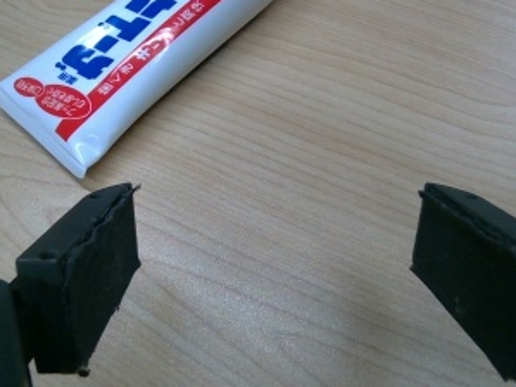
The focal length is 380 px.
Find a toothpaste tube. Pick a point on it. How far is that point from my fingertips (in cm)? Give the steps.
Where the fingertips would meet: at (272, 208), depth ≈ 11.2 cm
Toothpaste tube: at (80, 94), depth ≈ 13.9 cm
Ahead = object depth - fingertip depth = 13.9 - 11.2 = 2.7 cm
Right of the fingertips ≈ -6.9 cm
Down from the fingertips ≈ -4.0 cm
Straight-line distance = √(ahead² + right² + down²) = √(2.7² + (-6.9)² + (-4.0)²) = 8.4 cm
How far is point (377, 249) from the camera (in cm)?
12.6
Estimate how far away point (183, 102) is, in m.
0.16
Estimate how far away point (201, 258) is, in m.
0.12
